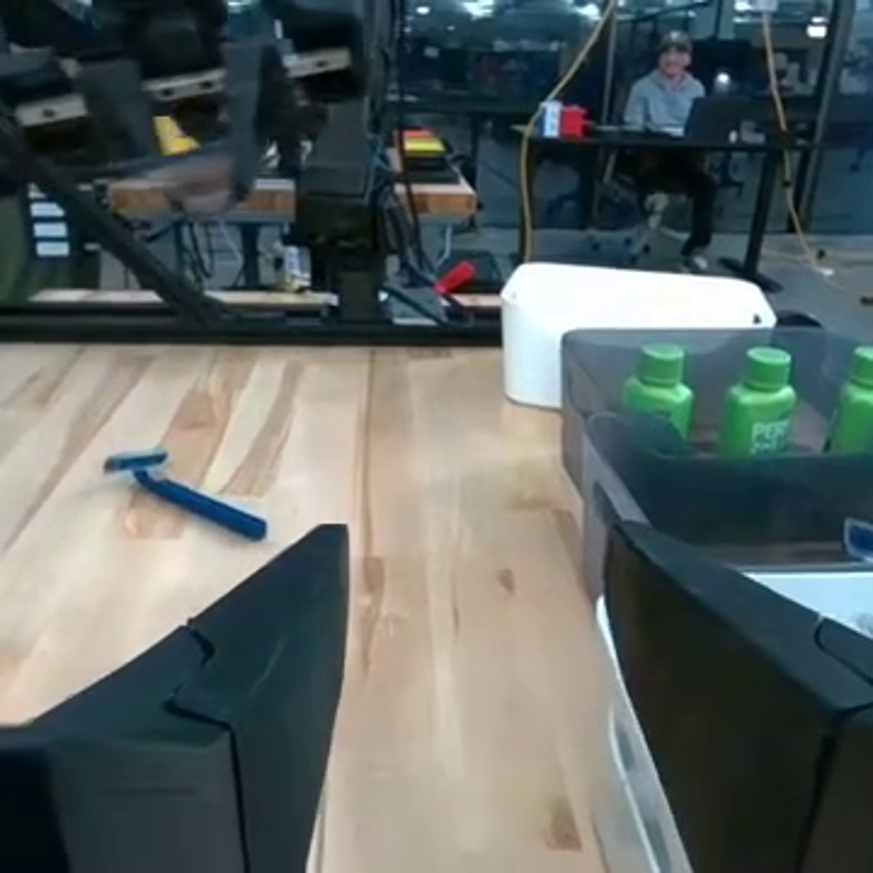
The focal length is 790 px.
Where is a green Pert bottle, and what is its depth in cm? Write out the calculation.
Pixel: (655, 396)
Edge pixels: (624, 391), (689, 391)
Apparent size = 689 − 624 = 65 px
True size ≈ 3.4 cm
Distance from the camera = focal length × true size ÷ apparent size = 790 × 3.4 ÷ 65 = 41.3 cm
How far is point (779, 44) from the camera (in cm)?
379.4
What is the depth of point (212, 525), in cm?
44.0
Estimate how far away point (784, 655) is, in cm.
6.8
